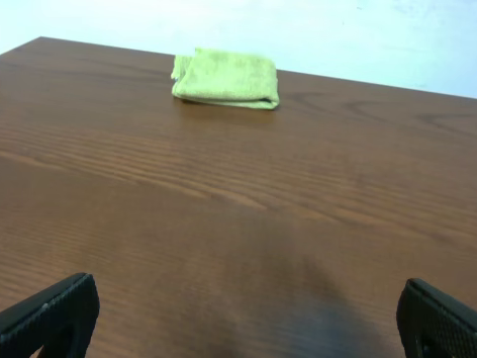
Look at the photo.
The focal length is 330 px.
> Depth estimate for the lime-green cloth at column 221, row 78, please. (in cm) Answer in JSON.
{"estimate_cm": 47.0}
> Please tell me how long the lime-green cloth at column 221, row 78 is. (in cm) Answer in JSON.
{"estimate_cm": 15.6}
